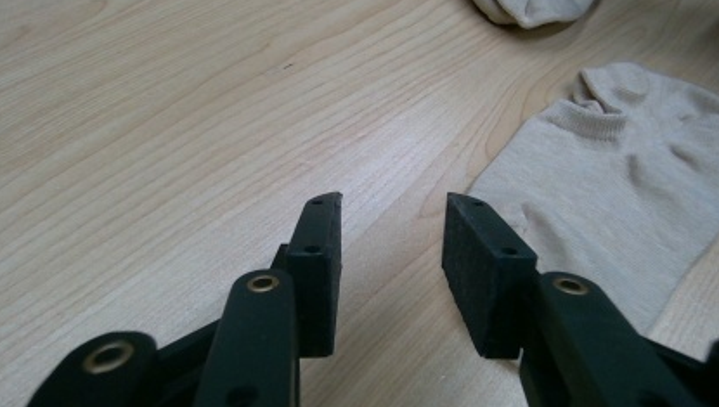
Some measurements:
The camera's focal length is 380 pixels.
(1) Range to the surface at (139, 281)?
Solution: In camera coordinates, the surface at (139, 281) has a depth of 14 cm.
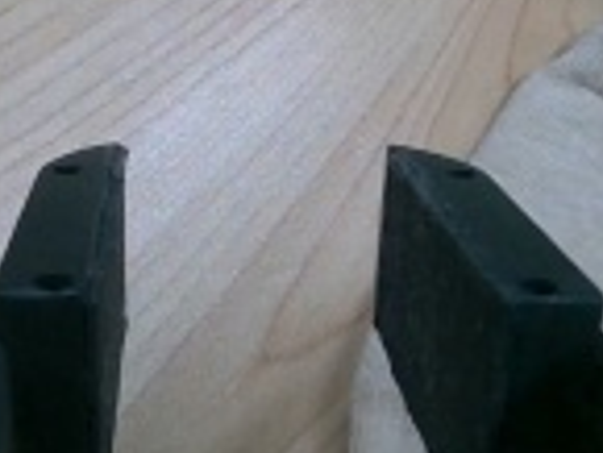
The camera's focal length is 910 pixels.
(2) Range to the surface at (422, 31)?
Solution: In camera coordinates, the surface at (422, 31) has a depth of 19 cm.
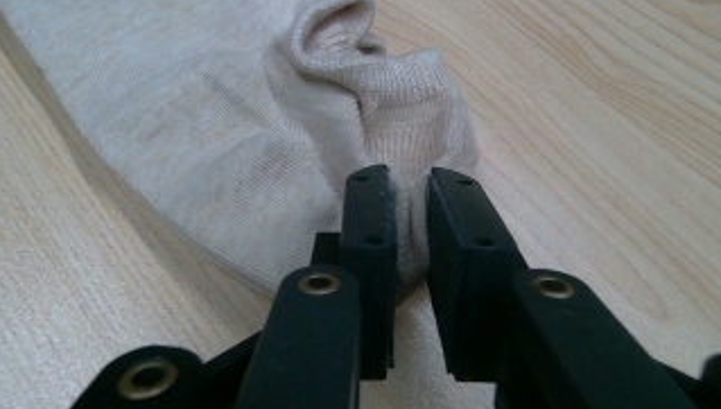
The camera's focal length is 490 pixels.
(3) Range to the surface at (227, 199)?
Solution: In camera coordinates, the surface at (227, 199) has a depth of 10 cm.
